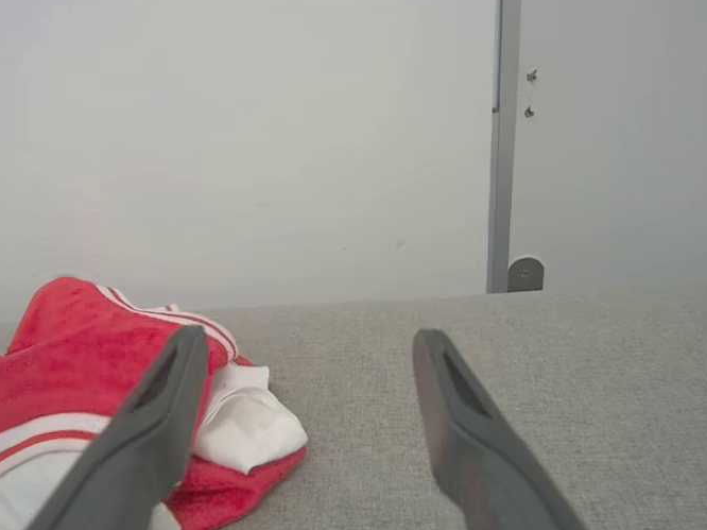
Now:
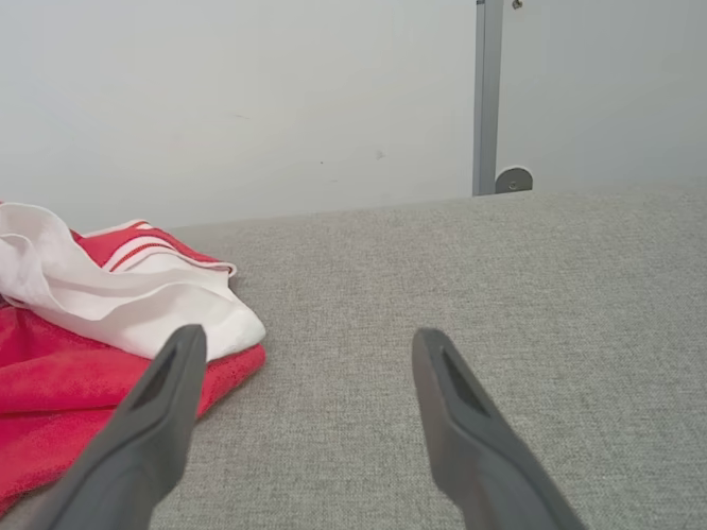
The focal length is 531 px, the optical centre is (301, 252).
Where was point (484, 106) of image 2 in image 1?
[498, 202]
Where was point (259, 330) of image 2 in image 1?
[301, 436]
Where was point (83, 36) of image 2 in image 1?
[132, 127]
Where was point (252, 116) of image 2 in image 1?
[281, 204]
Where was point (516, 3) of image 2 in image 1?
[528, 113]
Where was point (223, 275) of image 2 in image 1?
[263, 375]
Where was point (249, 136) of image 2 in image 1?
[278, 222]
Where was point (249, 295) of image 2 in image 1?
[288, 388]
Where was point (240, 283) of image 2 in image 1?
[279, 375]
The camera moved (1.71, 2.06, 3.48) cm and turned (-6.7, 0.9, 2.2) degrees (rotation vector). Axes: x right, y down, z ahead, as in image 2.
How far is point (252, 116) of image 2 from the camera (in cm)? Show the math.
Same point in image 1: (281, 204)
Lens distortion: small
With the camera's turn undone = (281, 204) rotated by (6.7, -0.9, -2.2) degrees = (269, 141)
Disparity in y = 141 - 116 = 25 px
Pixels from centre = 141 - 252 = -111 px
Depth = (focal length · move down - pixels from centre · move ahead) / disparity = (531 · 2.06 - (-111) · 3.48) / 25 = (1093.86 - (-386.28)) / 25 = 1480.14 / 25 = 59.2 cm
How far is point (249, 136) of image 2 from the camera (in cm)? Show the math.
Same point in image 1: (278, 222)
Lens distortion: small
With the camera's turn undone = (278, 222) rotated by (6.7, -0.9, -2.2) degrees = (267, 160)
Disparity in y = 160 - 136 = 24 px
Pixels from centre = 160 - 252 = -92 px
Depth = (focal length · move down - pixels from centre · move ahead) / disparity = (531 · 2.06 - (-92) · 3.48) / 24 = (1093.86 - (-320.16)) / 24 = 1414.02 / 24 = 58.9 cm
